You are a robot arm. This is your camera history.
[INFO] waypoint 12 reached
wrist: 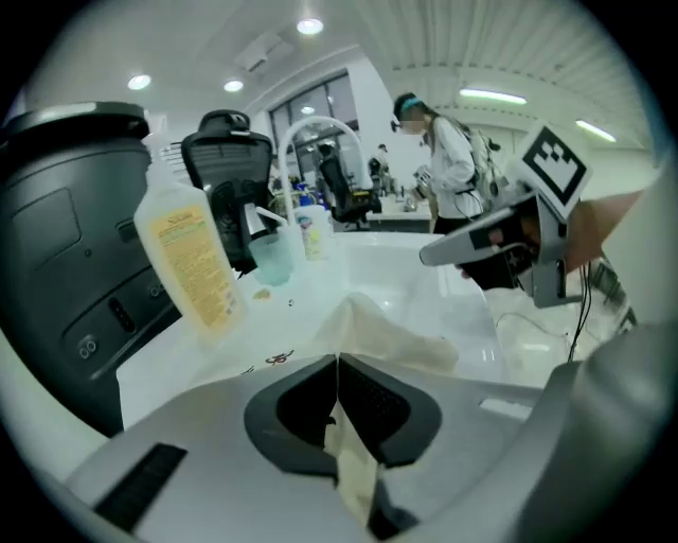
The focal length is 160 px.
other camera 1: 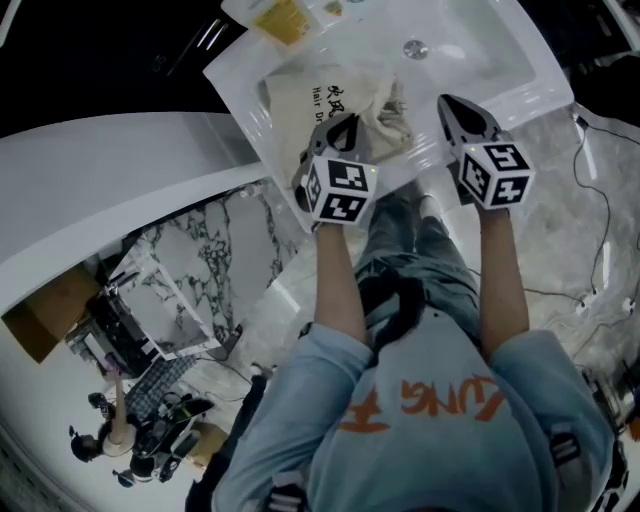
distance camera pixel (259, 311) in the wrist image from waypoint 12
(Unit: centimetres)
28.4 cm
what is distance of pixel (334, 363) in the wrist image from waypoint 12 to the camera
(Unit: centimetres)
9.5 cm
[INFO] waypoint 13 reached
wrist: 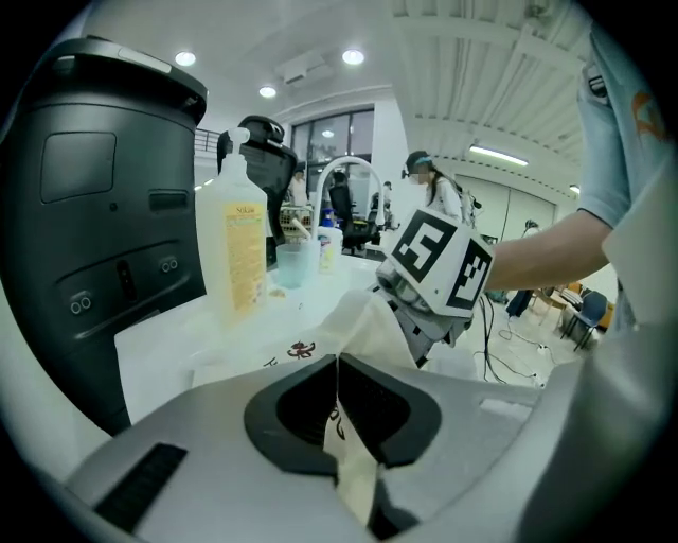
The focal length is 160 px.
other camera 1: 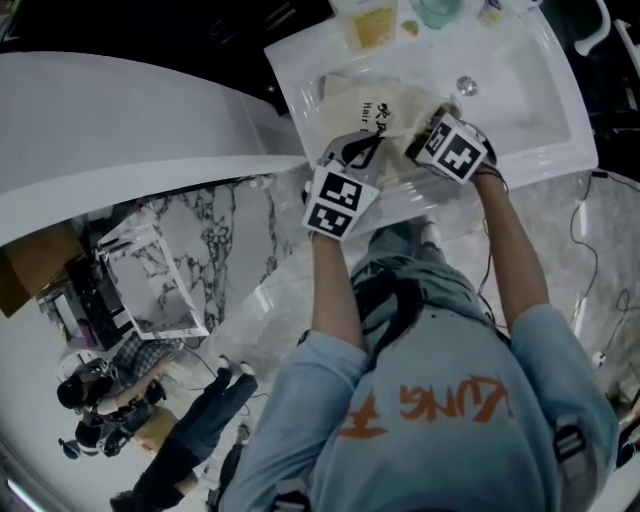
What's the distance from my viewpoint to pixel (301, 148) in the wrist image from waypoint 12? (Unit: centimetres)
446.6 cm
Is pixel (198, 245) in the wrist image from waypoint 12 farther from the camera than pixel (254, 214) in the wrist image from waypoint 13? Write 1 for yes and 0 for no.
0
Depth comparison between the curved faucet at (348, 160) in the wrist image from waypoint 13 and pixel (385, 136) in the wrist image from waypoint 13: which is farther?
pixel (385, 136) in the wrist image from waypoint 13
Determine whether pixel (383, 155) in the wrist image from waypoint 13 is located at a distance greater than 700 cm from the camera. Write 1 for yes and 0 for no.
0
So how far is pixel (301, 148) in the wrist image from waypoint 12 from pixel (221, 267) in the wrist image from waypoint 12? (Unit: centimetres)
605.5 cm
